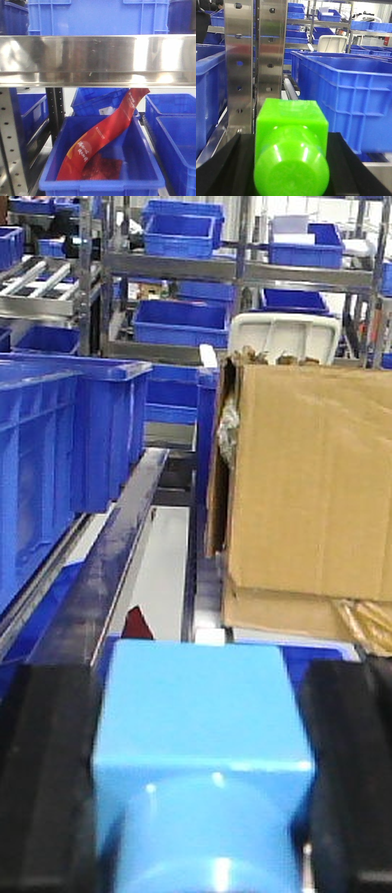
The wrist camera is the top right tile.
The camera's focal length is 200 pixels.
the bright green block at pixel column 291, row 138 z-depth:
8.5 cm.
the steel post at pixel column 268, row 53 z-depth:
35.4 cm.
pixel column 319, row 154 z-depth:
8.3 cm.
